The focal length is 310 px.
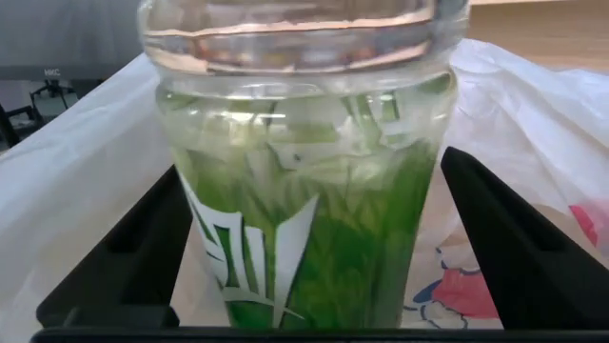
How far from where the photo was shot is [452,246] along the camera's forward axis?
0.216 metres

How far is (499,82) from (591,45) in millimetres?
243

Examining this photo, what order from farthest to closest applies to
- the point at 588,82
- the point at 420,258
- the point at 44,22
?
the point at 44,22 → the point at 420,258 → the point at 588,82

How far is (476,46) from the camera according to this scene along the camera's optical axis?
0.177 metres

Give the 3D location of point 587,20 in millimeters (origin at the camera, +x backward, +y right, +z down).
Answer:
(-307, 280, -150)

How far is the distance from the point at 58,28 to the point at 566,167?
0.502m

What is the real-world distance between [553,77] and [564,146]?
0.037 metres

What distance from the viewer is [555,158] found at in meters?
0.170

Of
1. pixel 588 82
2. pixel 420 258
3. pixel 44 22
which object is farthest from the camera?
pixel 44 22

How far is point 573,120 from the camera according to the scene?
16.3cm

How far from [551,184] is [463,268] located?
74mm

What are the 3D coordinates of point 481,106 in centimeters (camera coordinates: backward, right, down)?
(-17.9, 10.3, -3.8)

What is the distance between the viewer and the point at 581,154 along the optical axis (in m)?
0.164

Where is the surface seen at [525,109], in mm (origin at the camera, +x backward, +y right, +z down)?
(-171, 123, -35)

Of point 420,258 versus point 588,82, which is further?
point 420,258

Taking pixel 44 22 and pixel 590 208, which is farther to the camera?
pixel 44 22

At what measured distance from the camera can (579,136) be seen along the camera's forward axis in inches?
6.42

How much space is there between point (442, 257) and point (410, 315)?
47 mm

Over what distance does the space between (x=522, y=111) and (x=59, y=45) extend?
47.3 cm

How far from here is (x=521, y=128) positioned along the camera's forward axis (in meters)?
0.174

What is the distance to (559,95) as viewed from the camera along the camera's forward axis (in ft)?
0.541

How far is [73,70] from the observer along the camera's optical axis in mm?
378
